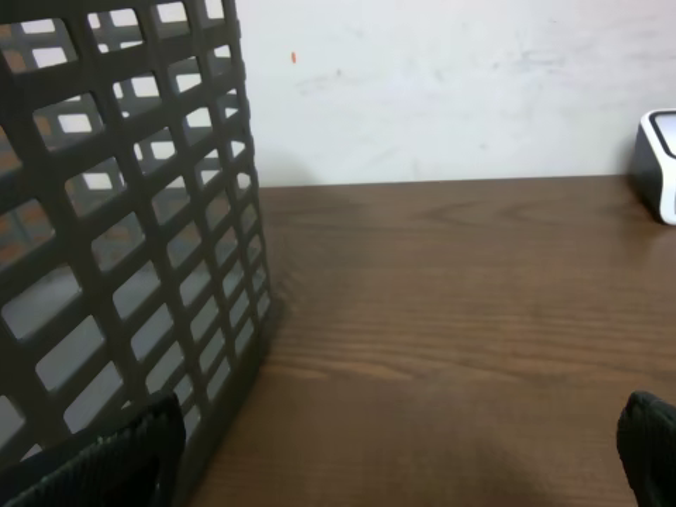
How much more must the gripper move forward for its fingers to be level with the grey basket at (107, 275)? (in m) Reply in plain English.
Looking down the gripper's axis, the fingertips are behind the grey basket by 0.071 m.
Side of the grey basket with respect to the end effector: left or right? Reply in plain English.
Relative to the gripper, the grey basket is on the left.
